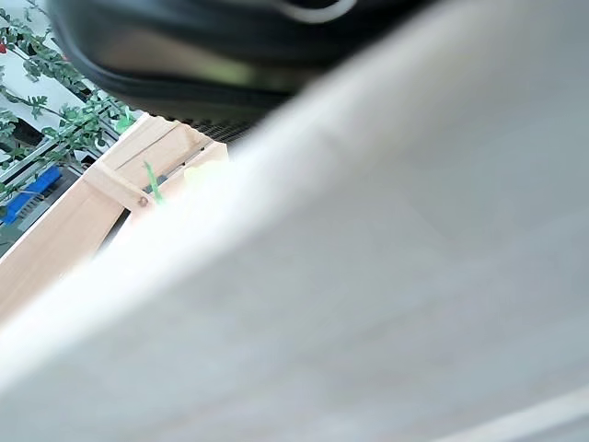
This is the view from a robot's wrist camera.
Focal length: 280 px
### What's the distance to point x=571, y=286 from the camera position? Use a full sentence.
The range from the camera to point x=571, y=286 is 4.1 centimeters.

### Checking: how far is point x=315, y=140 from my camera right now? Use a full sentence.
The depth of point x=315, y=140 is 4.7 centimeters.

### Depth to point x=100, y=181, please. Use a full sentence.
The distance between the lens and point x=100, y=181 is 37.0 centimeters.

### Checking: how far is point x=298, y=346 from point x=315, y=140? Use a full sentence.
In the real scene, point x=298, y=346 and point x=315, y=140 are separated by 4.5 centimeters, point to point.

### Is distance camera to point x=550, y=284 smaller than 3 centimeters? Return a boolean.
false

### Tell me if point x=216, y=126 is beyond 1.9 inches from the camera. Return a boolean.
true

